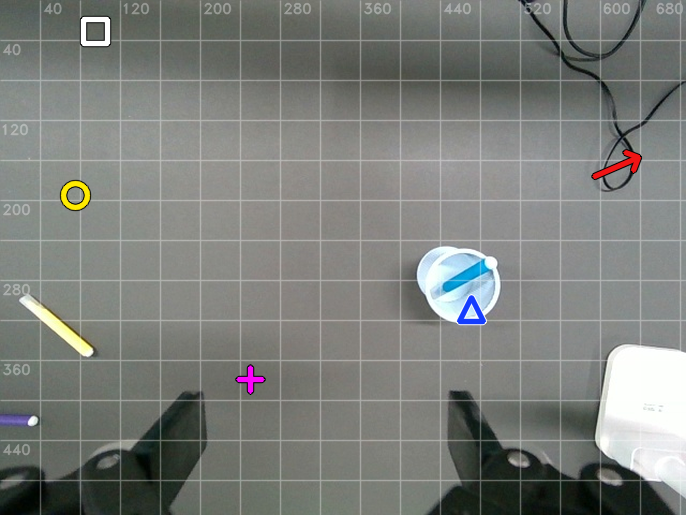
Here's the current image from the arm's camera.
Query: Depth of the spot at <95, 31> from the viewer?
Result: The depth is 0.581 metres.
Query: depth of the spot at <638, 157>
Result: It's 0.565 metres away.
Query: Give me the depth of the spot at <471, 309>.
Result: 0.524 metres.
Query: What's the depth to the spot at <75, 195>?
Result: 0.607 metres from the camera.
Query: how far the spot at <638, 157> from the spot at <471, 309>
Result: I get 0.321 metres.
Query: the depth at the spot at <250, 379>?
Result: It's about 0.623 metres away.
